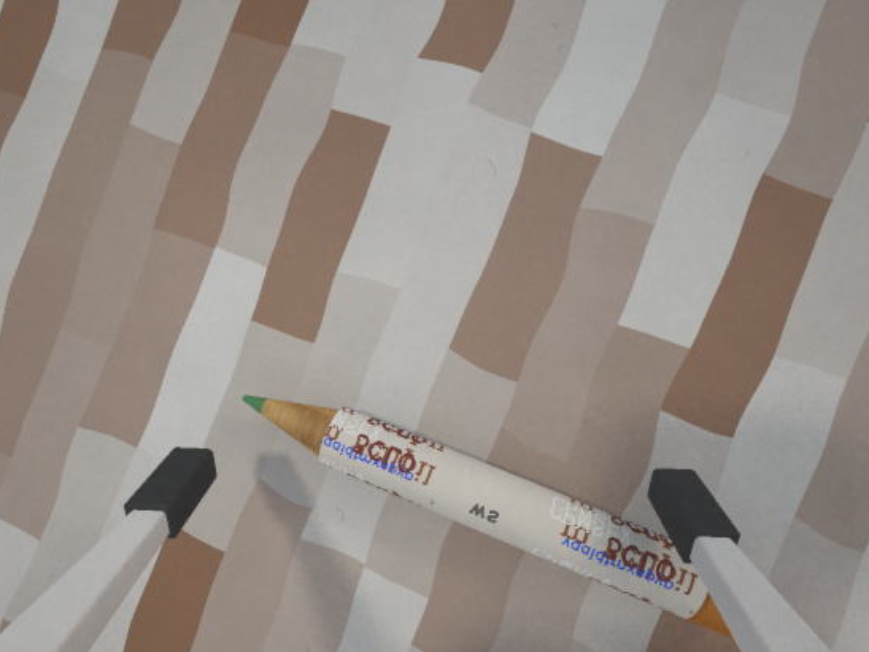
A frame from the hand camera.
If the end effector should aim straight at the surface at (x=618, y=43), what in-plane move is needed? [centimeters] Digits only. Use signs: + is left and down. (-4.5, -9.0)
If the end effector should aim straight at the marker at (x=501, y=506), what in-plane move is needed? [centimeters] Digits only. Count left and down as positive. (-1.6, 0.7)
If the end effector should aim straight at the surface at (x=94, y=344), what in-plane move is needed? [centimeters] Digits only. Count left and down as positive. (9.8, -1.4)
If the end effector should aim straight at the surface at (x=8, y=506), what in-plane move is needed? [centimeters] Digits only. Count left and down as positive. (12.3, 2.9)
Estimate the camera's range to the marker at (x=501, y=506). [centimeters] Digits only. 12.3
